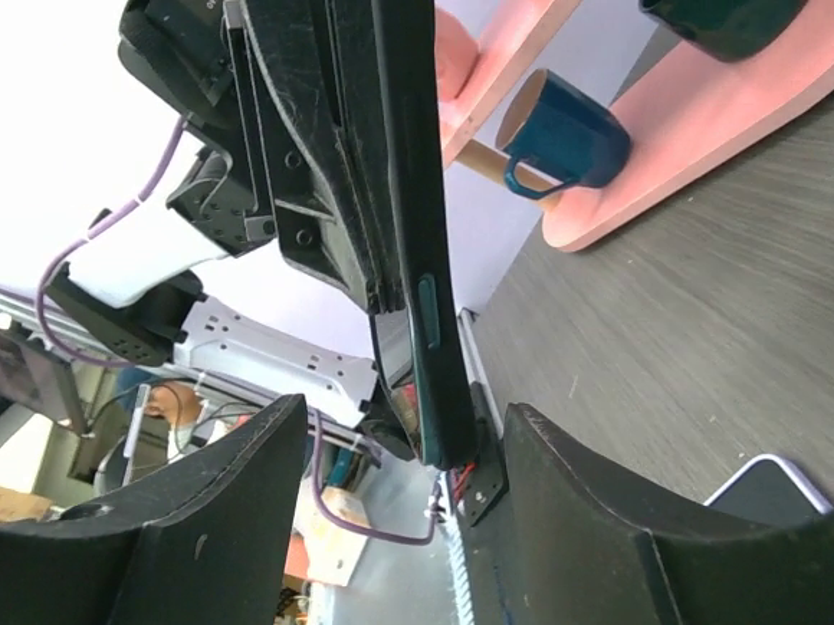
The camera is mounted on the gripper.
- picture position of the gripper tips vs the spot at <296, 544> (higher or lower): higher
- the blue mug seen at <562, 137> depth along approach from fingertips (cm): 39
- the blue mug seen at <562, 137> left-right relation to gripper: right
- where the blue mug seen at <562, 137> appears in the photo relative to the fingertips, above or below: above
